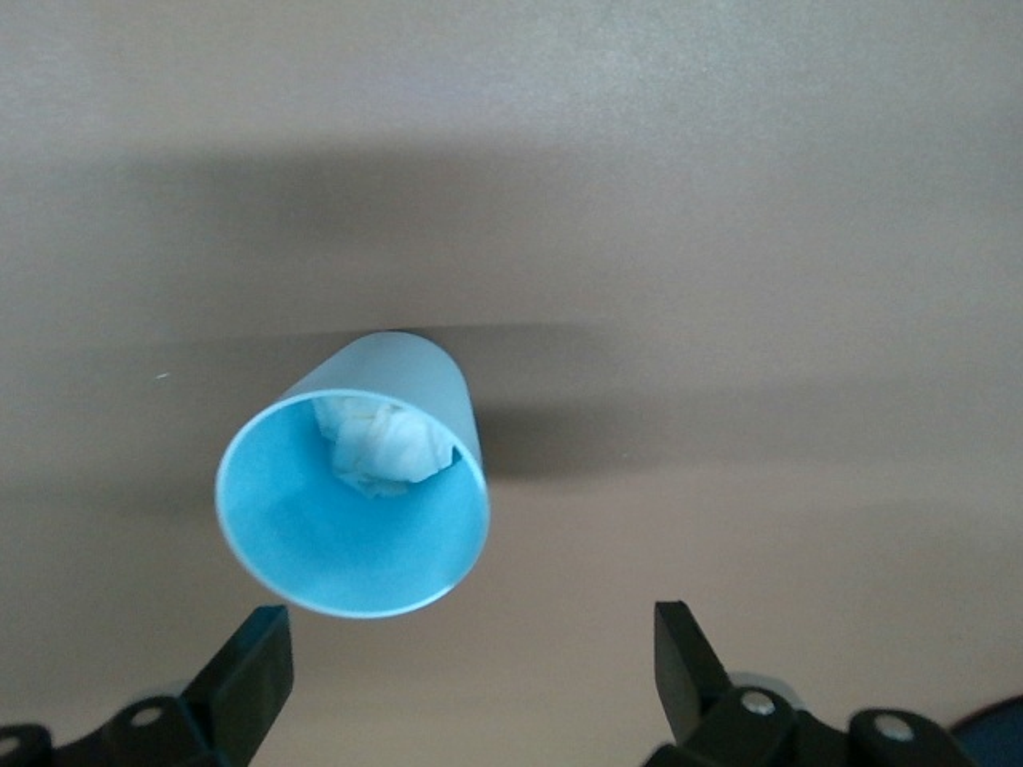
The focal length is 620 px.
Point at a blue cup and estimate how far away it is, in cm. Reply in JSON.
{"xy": [346, 552], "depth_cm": 20.5}
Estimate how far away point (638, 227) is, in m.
0.224
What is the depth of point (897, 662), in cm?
31.0
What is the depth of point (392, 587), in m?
0.190
